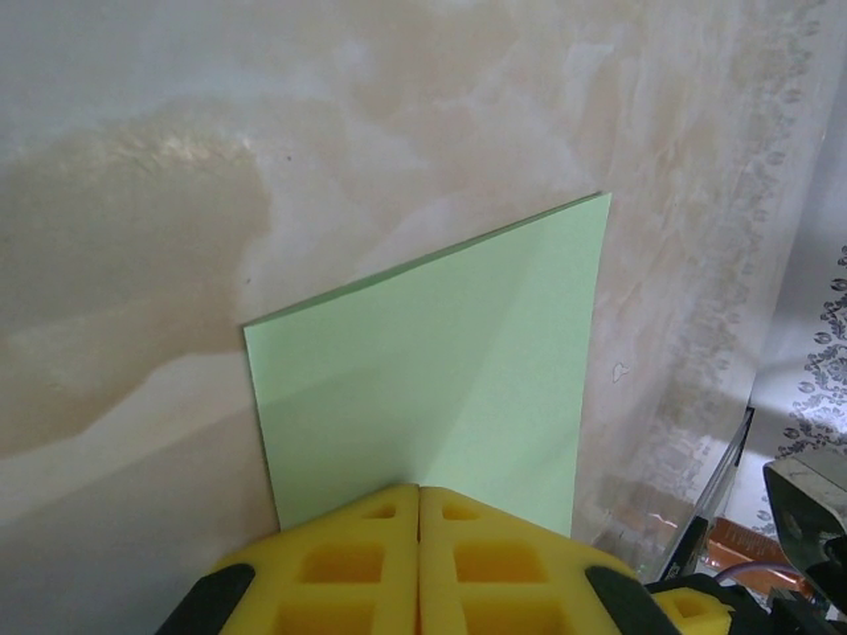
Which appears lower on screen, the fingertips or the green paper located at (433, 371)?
the fingertips
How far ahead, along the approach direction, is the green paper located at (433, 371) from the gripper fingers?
0.009 meters
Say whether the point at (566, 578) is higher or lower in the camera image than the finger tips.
lower
